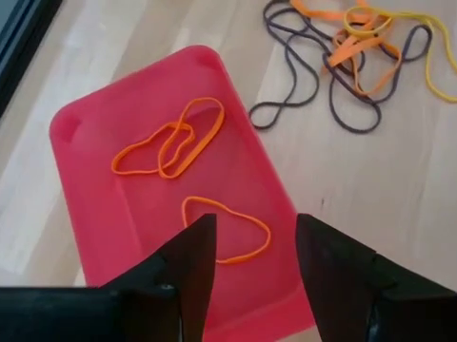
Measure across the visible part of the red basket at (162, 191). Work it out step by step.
Real size ≈ 14.5 cm
Edge pixels: (82, 266), (276, 174)
Size in the image = √((276 - 82)² + (266 - 174)²) = 215 px
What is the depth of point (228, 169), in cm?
24.6
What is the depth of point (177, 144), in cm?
25.8
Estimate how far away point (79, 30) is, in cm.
31.6
